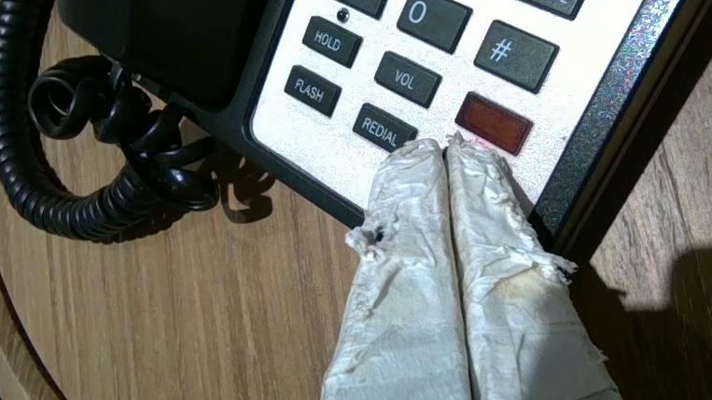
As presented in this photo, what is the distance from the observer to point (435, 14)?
12.3cm

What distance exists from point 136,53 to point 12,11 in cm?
12.6

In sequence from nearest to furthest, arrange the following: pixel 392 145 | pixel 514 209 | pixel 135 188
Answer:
pixel 514 209, pixel 392 145, pixel 135 188

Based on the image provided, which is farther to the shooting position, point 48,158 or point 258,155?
point 48,158

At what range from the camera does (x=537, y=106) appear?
0.11 meters

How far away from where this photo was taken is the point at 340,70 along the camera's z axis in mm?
136

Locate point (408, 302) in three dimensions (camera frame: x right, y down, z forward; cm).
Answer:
(0.7, 1.4, 8.3)

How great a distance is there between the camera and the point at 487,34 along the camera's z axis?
117mm

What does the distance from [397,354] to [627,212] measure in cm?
8.5

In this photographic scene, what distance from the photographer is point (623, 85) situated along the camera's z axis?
10.4 cm

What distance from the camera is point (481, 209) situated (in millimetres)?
98

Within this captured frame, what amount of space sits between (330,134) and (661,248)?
7.9cm

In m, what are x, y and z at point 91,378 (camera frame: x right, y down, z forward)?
(-0.092, 0.062, 0.215)

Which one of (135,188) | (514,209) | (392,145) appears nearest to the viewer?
(514,209)

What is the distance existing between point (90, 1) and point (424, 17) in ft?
0.24

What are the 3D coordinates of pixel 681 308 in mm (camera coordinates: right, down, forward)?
(73, 24, 130)

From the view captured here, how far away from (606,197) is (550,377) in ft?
0.26

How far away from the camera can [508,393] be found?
7.2 cm

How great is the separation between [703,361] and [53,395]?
20.9 centimetres

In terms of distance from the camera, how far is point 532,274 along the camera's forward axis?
0.281ft

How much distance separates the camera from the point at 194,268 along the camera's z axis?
196mm

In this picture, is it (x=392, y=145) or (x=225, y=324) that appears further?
(x=225, y=324)

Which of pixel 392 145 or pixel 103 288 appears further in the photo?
pixel 103 288
